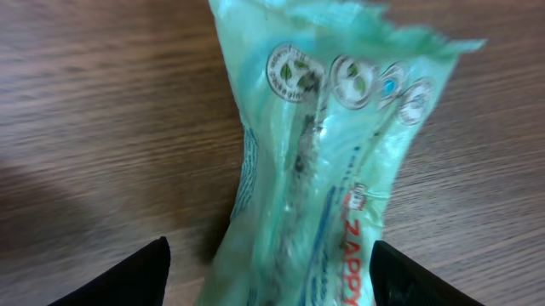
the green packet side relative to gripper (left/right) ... right
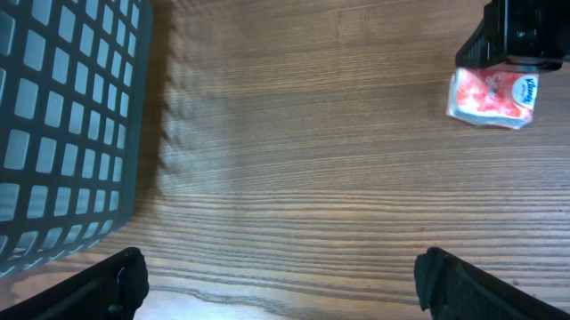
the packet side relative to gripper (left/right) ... right
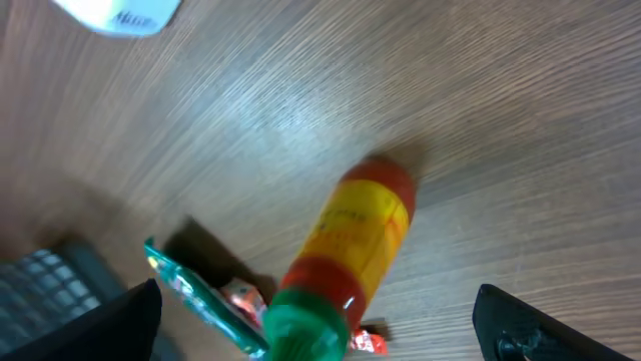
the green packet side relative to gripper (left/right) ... left
